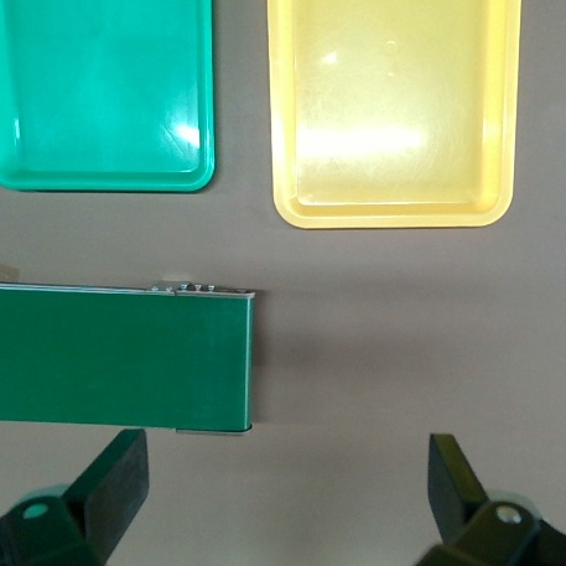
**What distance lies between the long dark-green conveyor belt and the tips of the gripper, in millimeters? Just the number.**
433

